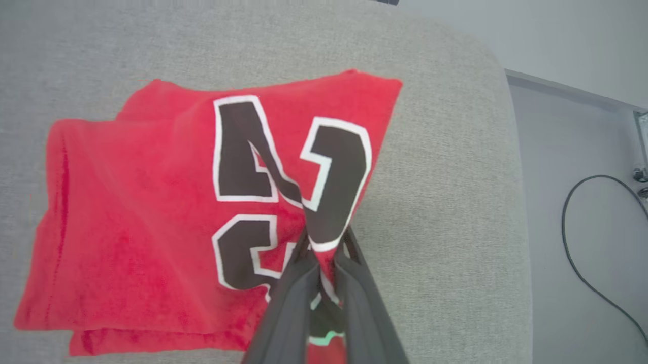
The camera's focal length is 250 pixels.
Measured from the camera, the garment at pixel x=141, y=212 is 0.152 metres away.
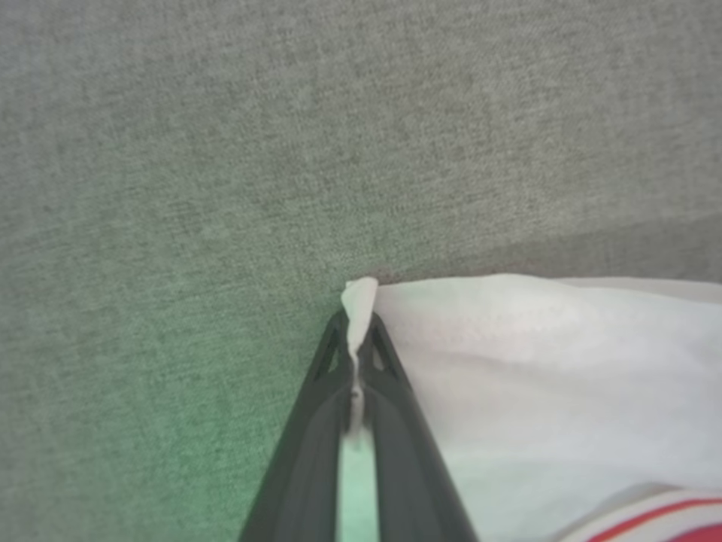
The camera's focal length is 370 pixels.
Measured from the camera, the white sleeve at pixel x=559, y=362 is 0.097 metres away.
